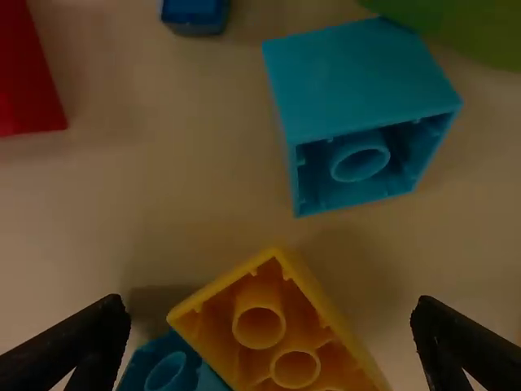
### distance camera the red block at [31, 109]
Approximately 7.3 cm.

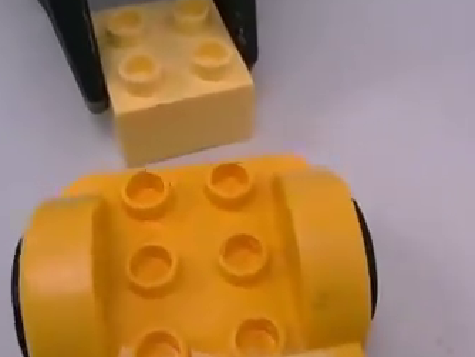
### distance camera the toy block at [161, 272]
Approximately 10.1 cm.

